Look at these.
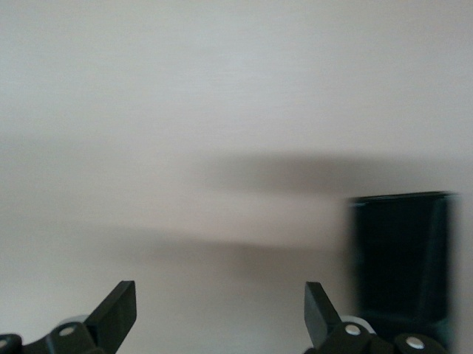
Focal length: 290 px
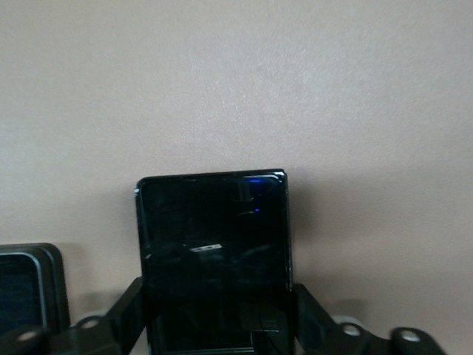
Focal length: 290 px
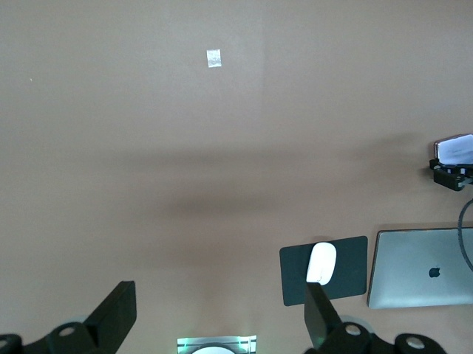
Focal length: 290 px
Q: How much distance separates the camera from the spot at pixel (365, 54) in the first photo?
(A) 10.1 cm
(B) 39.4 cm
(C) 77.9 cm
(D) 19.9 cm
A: (D)
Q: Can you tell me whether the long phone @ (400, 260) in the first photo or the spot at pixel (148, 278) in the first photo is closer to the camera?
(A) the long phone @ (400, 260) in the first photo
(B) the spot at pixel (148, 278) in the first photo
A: (A)
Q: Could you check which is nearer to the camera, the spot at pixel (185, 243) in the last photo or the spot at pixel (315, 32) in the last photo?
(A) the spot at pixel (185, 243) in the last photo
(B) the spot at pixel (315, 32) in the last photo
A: (B)
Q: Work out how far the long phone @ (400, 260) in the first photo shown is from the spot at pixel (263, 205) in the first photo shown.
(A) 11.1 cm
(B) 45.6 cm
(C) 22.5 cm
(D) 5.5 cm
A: (A)
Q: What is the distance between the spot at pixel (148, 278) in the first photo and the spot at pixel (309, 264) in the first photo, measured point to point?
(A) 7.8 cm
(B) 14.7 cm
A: (B)
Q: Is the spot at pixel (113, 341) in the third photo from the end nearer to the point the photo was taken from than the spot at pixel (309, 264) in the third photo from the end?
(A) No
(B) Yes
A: (B)
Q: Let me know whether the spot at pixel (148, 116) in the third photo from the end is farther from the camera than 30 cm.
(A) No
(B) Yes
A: (A)
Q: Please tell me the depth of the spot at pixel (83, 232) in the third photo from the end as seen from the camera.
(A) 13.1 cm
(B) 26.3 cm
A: (B)
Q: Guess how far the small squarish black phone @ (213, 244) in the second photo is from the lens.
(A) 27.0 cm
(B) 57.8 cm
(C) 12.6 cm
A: (C)
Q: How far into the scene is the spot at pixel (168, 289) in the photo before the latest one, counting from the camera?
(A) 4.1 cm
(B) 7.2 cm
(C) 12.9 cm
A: (C)
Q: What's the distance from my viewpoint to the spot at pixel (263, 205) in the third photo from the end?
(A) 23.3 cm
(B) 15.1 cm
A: (A)
